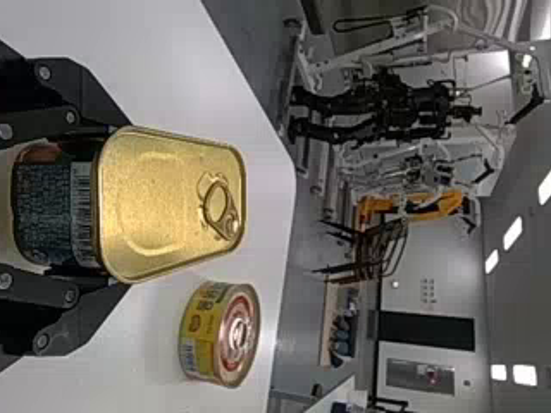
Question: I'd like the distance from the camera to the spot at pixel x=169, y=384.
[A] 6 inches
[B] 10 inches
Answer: B

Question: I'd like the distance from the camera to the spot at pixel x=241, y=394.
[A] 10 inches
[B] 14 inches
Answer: B

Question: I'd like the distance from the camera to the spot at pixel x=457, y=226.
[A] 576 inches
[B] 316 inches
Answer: B

